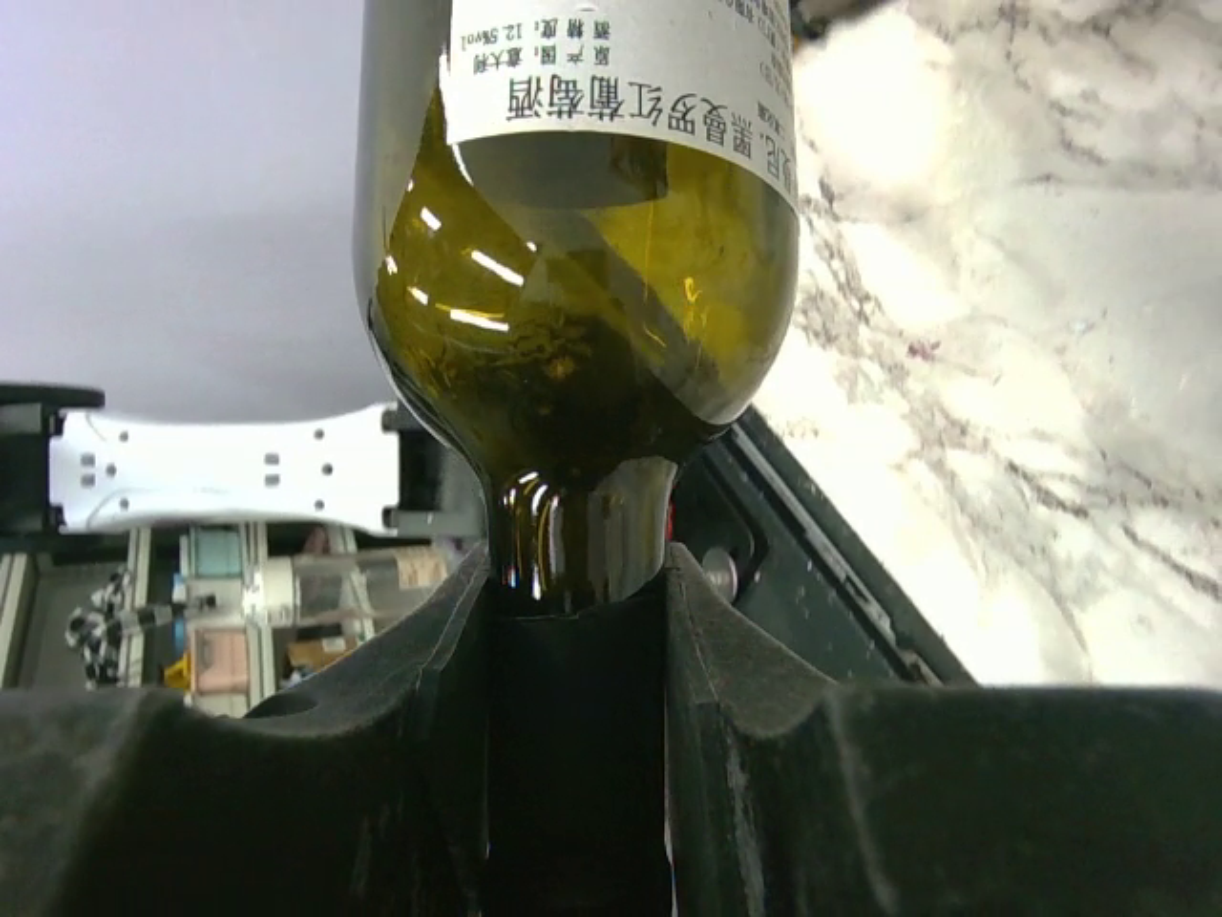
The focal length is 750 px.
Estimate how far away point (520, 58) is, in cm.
9.1
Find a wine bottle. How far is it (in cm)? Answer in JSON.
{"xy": [579, 218], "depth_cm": 9.2}
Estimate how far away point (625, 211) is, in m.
0.094
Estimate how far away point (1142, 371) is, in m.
0.213
